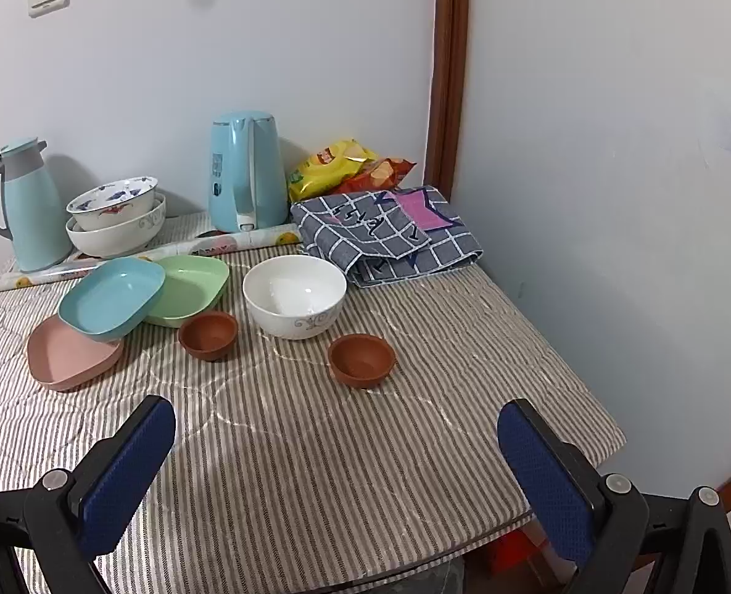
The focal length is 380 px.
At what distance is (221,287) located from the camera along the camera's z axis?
0.47m

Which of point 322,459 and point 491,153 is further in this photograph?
point 491,153

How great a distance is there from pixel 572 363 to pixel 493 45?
59.4 cm

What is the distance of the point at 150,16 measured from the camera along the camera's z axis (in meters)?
0.47

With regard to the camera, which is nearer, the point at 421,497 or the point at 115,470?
the point at 115,470

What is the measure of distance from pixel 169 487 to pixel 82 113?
2.220ft

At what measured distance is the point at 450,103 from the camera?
2.408 feet

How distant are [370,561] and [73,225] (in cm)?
68.1

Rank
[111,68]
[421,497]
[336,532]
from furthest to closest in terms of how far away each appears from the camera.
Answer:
[111,68] → [421,497] → [336,532]

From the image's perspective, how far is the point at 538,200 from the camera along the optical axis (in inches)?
23.44

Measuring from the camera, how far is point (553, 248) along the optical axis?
58.3 cm

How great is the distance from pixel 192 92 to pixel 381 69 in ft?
1.26

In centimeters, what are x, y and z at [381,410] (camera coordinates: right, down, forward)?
(1.7, 11.5, 37.6)

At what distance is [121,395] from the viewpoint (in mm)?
348

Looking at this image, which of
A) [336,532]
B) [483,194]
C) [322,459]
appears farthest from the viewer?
[483,194]

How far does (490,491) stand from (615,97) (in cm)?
50.7

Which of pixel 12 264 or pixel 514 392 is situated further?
pixel 12 264

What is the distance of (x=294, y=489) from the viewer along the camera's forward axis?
0.979 ft

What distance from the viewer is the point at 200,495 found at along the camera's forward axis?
10.97 inches

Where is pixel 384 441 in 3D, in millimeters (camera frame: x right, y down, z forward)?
(20, 139, 348)

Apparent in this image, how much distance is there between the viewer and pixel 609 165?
1.414ft

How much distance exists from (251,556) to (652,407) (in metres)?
0.53

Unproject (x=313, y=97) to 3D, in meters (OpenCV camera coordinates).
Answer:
(-0.099, -0.396, 0.678)
